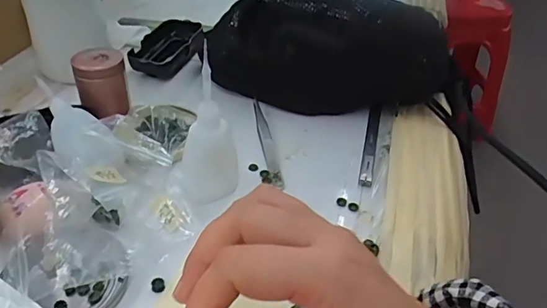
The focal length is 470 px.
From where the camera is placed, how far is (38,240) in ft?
1.023

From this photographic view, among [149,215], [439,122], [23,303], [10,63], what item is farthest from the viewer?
[10,63]

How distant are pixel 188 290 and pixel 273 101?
29.7 cm

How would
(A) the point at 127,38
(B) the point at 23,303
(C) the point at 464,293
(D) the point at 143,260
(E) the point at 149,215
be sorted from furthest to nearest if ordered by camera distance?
(A) the point at 127,38 > (E) the point at 149,215 > (D) the point at 143,260 > (B) the point at 23,303 > (C) the point at 464,293

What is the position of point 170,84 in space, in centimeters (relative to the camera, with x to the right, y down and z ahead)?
(-11.2, -7.6, 51.3)

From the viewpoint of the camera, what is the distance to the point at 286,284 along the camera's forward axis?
7.10 inches

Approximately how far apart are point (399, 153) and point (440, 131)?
2.18 inches

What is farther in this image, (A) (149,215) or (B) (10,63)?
(B) (10,63)

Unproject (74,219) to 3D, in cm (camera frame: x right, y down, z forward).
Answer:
(-12.9, 4.2, 30.3)

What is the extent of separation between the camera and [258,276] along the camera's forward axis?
0.181 metres

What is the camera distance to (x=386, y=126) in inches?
18.06

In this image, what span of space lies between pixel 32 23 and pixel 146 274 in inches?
12.11

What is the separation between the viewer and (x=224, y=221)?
205mm

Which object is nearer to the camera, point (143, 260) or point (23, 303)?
point (23, 303)

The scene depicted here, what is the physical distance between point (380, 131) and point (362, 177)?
85mm

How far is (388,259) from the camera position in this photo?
327 millimetres

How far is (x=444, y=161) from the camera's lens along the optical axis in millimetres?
422

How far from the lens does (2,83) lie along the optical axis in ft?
1.611

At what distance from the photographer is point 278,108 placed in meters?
0.478

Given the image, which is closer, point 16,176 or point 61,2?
point 16,176

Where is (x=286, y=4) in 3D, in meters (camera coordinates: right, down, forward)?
(0.013, -0.150, 0.469)

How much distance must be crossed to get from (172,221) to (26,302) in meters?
0.107

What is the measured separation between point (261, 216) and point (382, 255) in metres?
0.156
